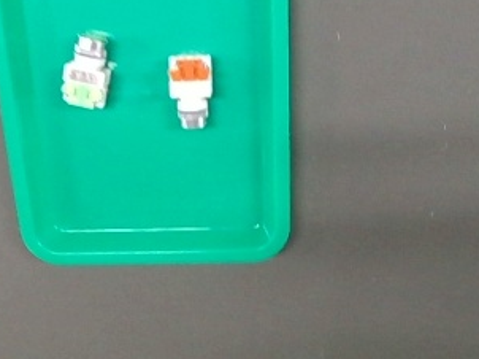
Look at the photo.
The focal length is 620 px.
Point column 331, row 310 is 0 centimetres above the tabletop.
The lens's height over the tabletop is 58 centimetres.
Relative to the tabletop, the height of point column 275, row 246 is 2 centimetres.
